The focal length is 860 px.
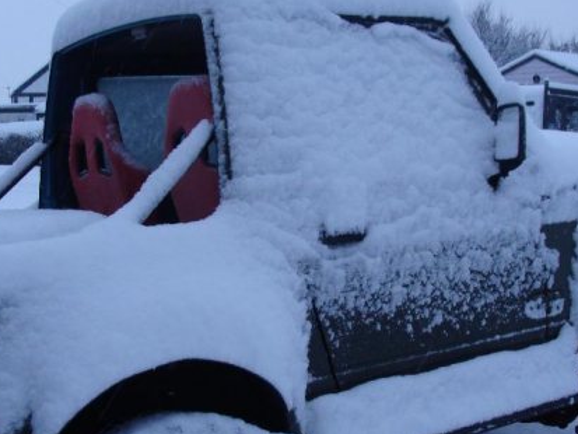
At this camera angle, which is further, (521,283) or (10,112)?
(10,112)

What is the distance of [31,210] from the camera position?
3451 mm

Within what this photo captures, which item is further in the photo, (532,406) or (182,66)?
(182,66)

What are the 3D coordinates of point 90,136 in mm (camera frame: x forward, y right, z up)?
(3326, -771, 312)

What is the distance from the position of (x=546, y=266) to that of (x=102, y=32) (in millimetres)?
1903

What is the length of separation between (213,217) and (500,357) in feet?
4.19

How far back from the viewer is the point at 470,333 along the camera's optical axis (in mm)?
3061

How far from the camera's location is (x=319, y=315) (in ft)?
8.63

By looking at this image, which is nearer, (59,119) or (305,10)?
(305,10)

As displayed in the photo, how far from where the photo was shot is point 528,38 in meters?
49.7

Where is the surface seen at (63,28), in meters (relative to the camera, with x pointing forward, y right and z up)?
(3.58, -0.94, 0.78)

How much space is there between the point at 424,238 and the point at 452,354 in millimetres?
446

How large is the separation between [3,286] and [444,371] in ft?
5.08

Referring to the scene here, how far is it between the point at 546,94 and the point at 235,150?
17.2 meters

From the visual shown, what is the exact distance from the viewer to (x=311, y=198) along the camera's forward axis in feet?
8.72

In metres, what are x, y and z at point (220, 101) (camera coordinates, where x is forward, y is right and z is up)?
(2.57, -0.21, 0.35)

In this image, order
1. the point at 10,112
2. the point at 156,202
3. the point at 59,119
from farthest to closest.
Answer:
the point at 10,112, the point at 59,119, the point at 156,202

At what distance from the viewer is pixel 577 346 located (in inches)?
131

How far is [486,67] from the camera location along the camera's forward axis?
3187 millimetres

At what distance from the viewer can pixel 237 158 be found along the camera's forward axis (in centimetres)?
256

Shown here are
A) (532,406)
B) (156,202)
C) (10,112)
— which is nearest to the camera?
(156,202)

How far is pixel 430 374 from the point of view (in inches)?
115

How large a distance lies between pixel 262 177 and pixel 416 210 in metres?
0.61
